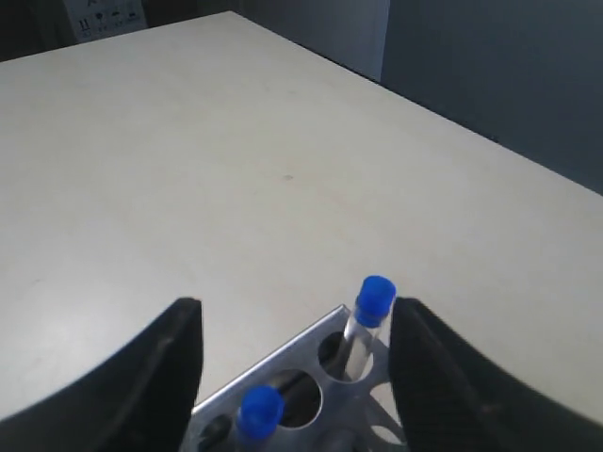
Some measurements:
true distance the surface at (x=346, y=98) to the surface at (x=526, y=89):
0.359 metres
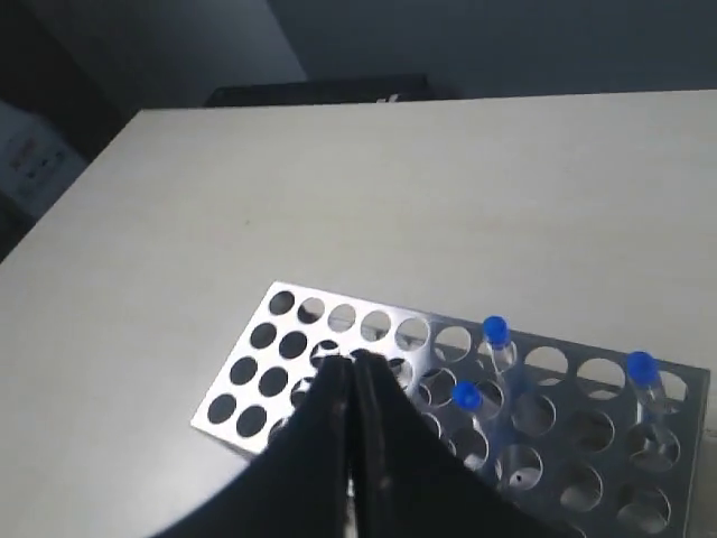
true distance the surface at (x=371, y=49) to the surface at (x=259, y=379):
0.806 metres
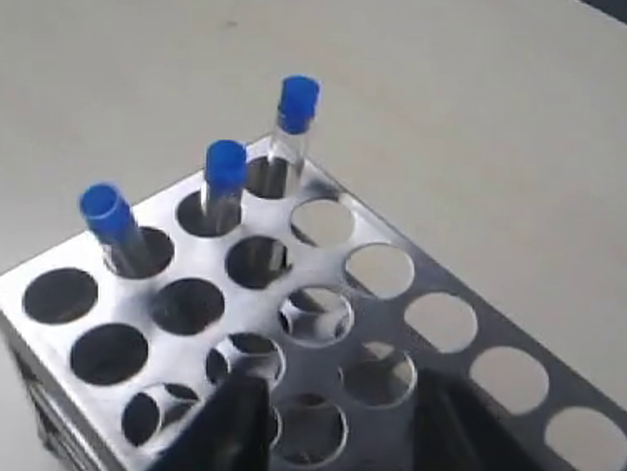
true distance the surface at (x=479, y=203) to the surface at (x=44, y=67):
0.254 metres
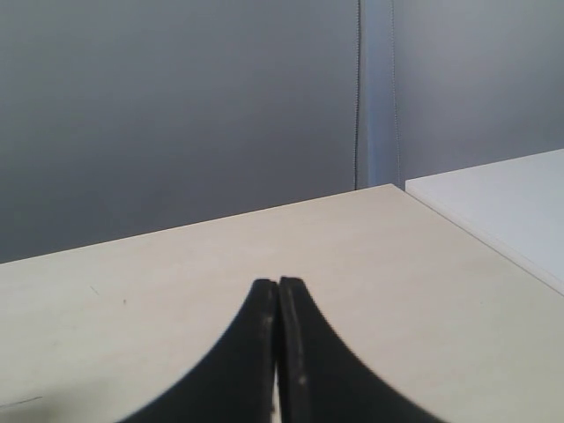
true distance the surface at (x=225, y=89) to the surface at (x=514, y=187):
0.536 metres
